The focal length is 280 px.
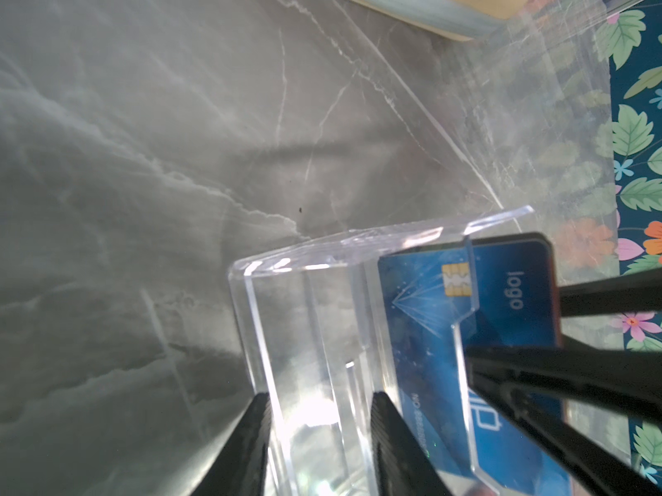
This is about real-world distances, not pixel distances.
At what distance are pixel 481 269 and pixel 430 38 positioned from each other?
15.7cm

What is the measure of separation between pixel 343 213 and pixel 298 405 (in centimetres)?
8.2

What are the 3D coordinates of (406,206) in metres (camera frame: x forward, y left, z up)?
(0.158, -0.042, 0.022)

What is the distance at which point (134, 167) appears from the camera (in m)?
0.086

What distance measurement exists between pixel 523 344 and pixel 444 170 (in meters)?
0.121

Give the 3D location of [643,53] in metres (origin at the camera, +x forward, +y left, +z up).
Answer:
(0.449, -0.491, 0.286)

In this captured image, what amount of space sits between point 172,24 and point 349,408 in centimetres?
16.1

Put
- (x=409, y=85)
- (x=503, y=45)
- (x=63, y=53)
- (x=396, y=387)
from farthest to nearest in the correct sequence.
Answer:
(x=503, y=45) → (x=409, y=85) → (x=396, y=387) → (x=63, y=53)

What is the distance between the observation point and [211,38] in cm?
10.0

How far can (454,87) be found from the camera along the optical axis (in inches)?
7.53

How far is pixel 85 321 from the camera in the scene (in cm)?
7.9

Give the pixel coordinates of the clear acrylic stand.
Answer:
(284, 327)

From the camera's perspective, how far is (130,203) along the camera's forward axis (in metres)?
0.085

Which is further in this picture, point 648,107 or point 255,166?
point 648,107

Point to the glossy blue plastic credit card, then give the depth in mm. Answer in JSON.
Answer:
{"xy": [512, 296], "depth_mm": 87}

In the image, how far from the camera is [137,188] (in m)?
0.086

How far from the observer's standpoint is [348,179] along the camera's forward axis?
0.440 ft

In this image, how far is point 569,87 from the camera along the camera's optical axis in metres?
0.335

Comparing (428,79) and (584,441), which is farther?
(428,79)
